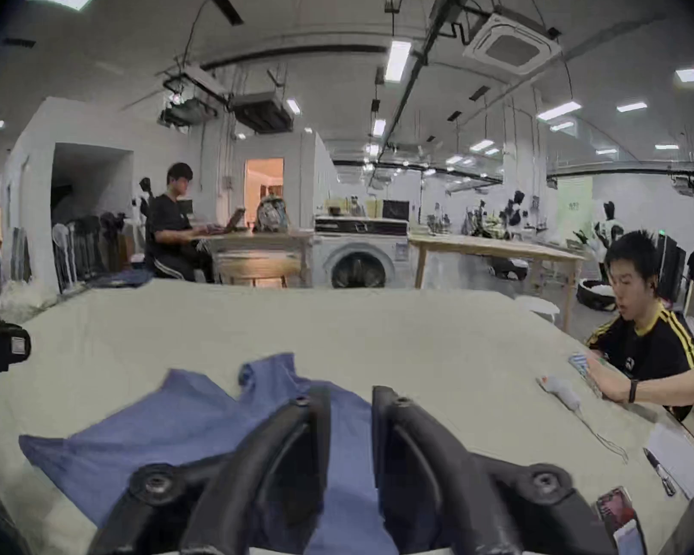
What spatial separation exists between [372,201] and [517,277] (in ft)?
17.666

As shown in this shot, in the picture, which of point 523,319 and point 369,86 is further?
point 369,86

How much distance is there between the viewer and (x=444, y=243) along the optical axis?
4.825ft

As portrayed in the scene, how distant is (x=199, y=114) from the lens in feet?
13.965

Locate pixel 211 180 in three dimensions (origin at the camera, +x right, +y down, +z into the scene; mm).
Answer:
(-3420, -2463, 5248)

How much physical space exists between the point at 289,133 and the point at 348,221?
571.9 cm

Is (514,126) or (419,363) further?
(514,126)

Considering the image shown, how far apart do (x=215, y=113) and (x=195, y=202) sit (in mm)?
2368

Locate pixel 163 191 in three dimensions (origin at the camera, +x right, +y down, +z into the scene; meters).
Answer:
(-4.112, -1.940, 4.231)

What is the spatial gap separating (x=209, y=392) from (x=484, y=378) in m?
0.549

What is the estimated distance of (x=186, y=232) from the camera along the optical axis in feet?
5.108

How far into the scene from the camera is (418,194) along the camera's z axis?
780.6 cm

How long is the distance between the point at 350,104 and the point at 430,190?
13.632 feet

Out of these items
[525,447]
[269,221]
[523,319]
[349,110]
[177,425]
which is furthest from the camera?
[349,110]

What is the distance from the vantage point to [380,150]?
25.591 ft

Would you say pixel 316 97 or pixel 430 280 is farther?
pixel 316 97

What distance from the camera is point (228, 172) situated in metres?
5.676

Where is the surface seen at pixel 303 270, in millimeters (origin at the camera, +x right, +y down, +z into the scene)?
(-331, -56, 1823)

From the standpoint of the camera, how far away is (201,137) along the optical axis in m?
4.935

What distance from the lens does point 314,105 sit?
281.17 inches

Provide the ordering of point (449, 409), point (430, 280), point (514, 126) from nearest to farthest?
point (449, 409) < point (430, 280) < point (514, 126)

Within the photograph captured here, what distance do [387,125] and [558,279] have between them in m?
6.176

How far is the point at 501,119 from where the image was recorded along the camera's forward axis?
503.2cm
